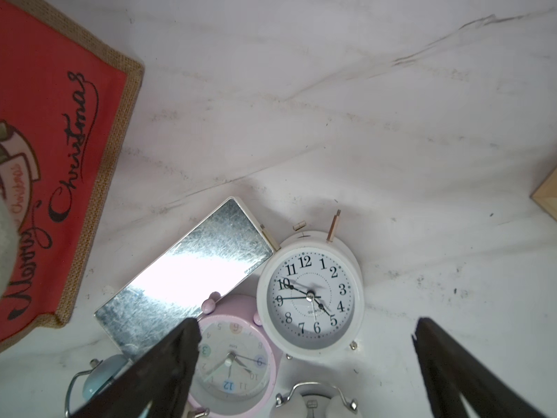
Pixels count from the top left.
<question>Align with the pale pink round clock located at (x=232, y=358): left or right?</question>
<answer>Left</answer>
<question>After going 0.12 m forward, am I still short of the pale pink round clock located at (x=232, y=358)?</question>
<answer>No</answer>
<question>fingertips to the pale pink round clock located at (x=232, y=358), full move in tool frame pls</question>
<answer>0.065 m to the left, 0.116 m down, 0.061 m forward</answer>
